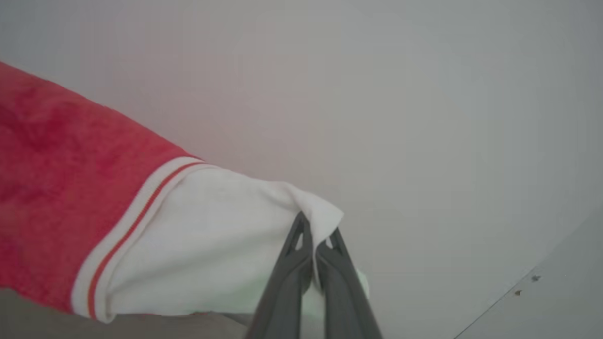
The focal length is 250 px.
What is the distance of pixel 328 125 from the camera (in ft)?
0.974

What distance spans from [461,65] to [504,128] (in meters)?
0.086

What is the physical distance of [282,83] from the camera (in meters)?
0.286

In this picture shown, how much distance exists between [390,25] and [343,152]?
0.145m

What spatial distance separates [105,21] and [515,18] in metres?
0.451

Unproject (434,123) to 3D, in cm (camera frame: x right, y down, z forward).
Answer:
(15.0, -5.1, 27.8)

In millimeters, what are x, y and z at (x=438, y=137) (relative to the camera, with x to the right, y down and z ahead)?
(157, -36, 283)

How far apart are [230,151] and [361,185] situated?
0.173 meters

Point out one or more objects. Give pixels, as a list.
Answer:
- garment (48, 177)

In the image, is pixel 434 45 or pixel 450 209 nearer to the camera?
pixel 434 45

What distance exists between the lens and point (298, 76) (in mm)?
281

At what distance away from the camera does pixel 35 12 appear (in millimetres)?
291

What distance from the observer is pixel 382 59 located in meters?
0.265

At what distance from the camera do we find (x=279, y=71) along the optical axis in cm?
28.2

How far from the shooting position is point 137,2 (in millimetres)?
275

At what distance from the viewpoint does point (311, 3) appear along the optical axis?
0.259 meters
